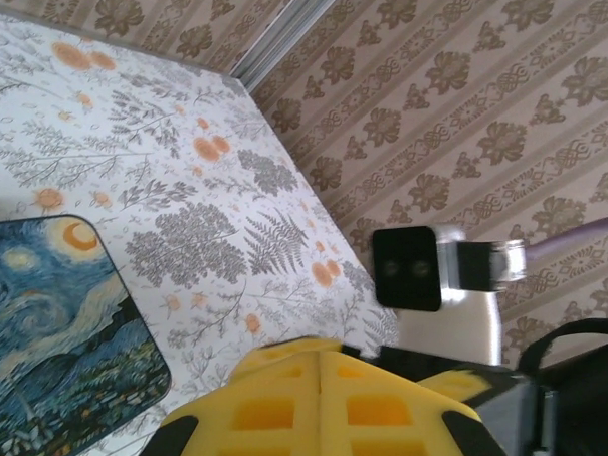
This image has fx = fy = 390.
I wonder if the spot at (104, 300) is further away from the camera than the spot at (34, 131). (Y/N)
N
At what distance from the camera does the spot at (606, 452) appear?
about 173 mm
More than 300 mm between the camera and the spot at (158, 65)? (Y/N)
Y
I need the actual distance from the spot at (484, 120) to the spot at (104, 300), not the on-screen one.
about 585 mm
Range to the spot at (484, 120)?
about 602 mm
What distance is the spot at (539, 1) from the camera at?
about 546 mm
